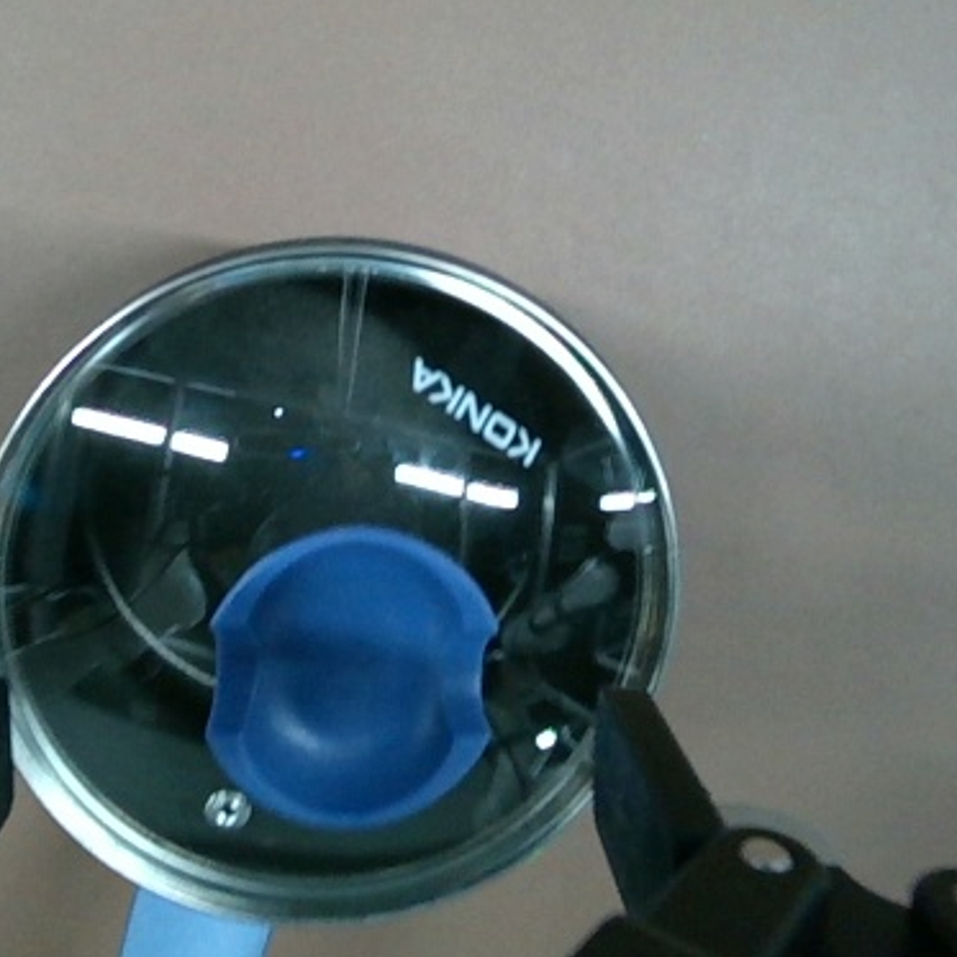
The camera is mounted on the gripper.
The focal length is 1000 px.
Before the grasp: does the blue knob fit within a 0.063 meters grip aperture? Yes
Tell me: the word KONKA or the lid, which is nearer the camera? The lid
